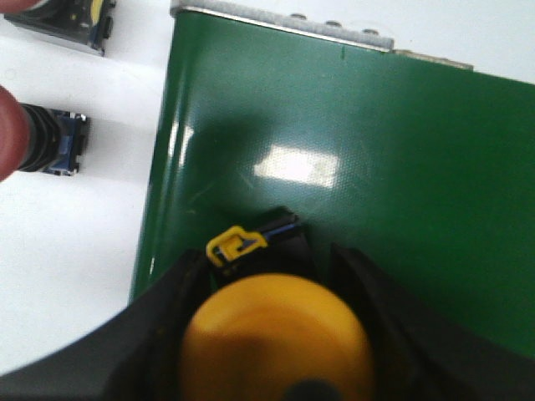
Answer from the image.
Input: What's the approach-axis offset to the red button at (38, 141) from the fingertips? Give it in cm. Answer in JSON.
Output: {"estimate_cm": 6.2}
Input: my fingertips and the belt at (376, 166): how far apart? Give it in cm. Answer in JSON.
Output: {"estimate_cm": 6.8}
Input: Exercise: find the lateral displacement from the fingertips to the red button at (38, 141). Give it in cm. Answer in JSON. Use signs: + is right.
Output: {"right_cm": -8.9}
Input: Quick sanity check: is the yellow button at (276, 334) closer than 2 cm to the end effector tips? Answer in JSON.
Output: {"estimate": false}
